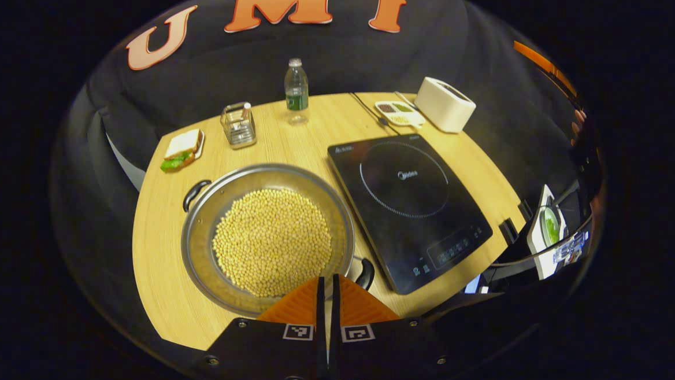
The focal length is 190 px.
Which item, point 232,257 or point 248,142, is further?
point 248,142

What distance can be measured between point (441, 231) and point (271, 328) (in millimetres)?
296

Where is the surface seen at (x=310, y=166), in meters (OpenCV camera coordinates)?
(-0.060, -0.061, 0.412)

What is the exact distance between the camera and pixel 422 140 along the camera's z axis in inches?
16.22

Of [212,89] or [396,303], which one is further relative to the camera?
[212,89]

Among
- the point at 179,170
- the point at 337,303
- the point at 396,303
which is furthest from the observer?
the point at 179,170

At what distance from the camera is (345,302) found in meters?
0.099

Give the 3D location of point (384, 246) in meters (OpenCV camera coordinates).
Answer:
(0.069, 0.094, 0.253)

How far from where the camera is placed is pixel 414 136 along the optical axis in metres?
0.419

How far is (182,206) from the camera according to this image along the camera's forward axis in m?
0.316

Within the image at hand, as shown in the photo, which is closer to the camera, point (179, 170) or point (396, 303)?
point (396, 303)

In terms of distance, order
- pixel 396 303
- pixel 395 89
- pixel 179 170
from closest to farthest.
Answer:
pixel 396 303
pixel 179 170
pixel 395 89

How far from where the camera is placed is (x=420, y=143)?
0.404m

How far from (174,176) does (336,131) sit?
0.491 metres

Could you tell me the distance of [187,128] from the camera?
0.510 m

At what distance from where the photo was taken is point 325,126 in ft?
1.699

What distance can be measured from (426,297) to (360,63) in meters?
0.752

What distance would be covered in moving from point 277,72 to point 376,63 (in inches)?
13.60

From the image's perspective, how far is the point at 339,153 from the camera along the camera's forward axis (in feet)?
1.199

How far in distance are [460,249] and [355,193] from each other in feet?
0.731

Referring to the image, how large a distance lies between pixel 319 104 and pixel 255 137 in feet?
0.956

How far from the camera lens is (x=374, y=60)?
1.589ft

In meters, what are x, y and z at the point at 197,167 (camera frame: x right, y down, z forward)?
(-0.373, -0.071, 0.391)
